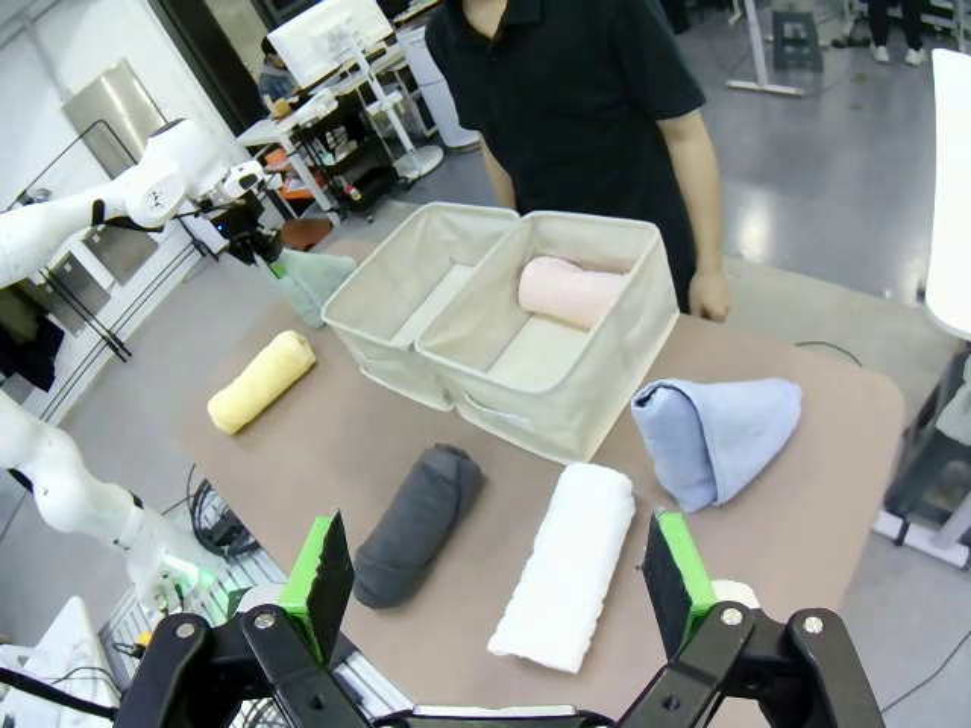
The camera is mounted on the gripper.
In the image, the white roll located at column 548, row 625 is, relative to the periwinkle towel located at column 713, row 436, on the left.
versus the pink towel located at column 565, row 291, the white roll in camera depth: closer
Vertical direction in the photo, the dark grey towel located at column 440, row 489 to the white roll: down.
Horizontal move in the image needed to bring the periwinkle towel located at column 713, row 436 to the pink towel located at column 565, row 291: left.
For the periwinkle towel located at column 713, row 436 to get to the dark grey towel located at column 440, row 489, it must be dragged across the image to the left.
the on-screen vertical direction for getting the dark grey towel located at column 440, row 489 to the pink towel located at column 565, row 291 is up
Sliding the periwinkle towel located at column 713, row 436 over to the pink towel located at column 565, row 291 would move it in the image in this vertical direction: up.
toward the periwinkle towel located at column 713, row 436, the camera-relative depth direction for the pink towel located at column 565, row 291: closer
